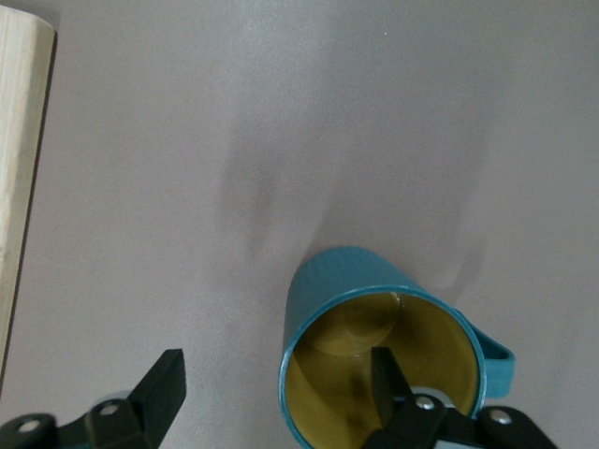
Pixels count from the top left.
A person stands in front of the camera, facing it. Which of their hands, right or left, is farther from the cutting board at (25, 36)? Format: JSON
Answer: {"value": "left"}
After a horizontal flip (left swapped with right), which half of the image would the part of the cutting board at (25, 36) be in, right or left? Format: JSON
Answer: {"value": "right"}
